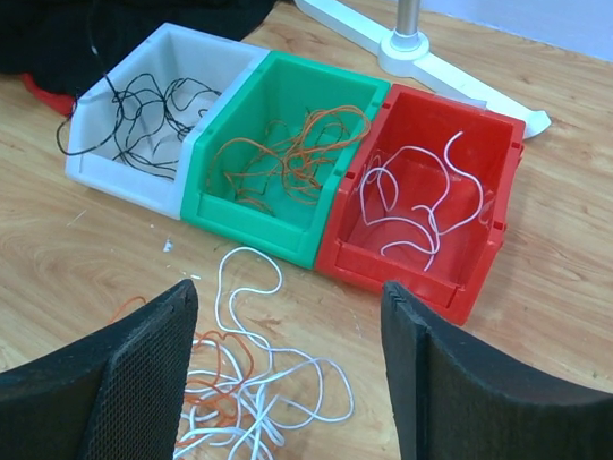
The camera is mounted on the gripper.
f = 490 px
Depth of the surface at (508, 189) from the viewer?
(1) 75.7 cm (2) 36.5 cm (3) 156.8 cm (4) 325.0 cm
2
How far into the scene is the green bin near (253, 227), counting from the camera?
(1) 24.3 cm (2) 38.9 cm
2
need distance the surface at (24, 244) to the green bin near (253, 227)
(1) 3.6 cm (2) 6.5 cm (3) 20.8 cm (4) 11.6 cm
3
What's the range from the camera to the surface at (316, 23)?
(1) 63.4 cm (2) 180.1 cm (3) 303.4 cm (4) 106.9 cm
1
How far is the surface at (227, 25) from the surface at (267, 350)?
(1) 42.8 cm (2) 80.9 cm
1
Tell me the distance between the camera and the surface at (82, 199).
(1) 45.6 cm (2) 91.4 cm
1
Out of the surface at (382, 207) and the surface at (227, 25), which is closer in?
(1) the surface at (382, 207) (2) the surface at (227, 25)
1
